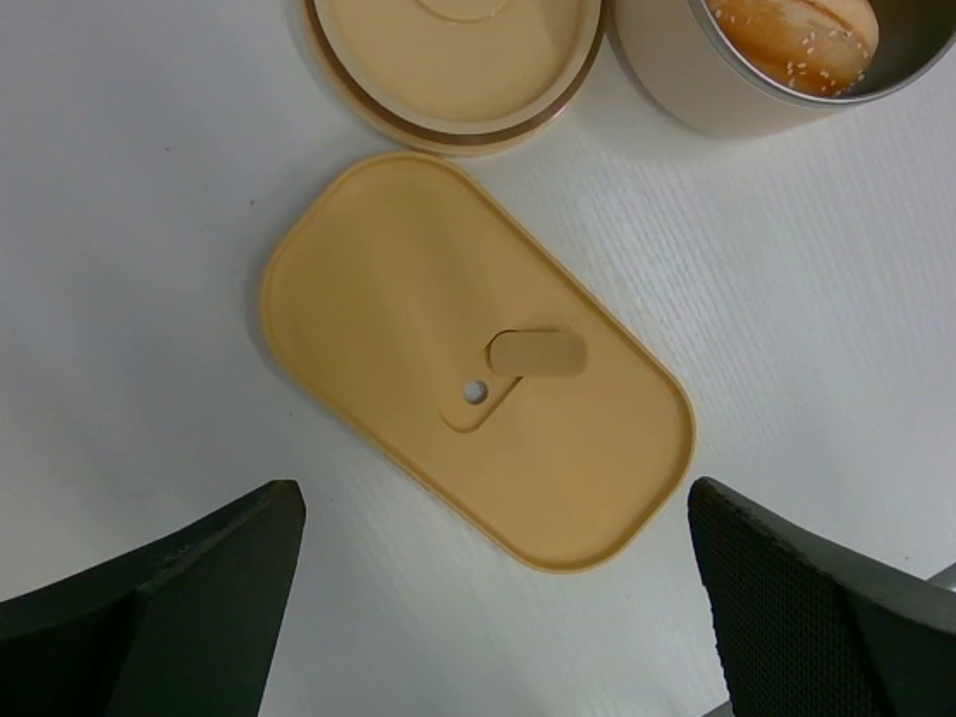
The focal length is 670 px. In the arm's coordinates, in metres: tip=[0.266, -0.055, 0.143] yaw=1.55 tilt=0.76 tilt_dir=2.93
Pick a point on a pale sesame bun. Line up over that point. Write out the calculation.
Pale sesame bun: at (795, 35)
Going straight down, the gripper lands at: (438, 419)
Gap right in the image ≈ 0.115 m
Gap up in the image ≈ 0.133 m
Image right, in the arm's axes = (cos(yaw), sin(yaw)) = (cos(1.55), sin(1.55)) = (0.021, 1.000)
Image up, in the arm's axes = (-sin(yaw), cos(yaw)) = (-1.000, 0.021)
Move = gap right * image right + gap up * image up = 0.115 * (0.021, 1.000) + 0.133 * (-1.000, 0.021) = (-0.131, 0.118) m
Target = tip + move = (0.266, -0.055) + (-0.131, 0.118) = (0.135, 0.063) m
Distance to move = sqrt((-0.131)^2 + 0.118^2) = 0.176 m
Already lined up (within 0.02 m)? 0.176 >= 0.02, so no
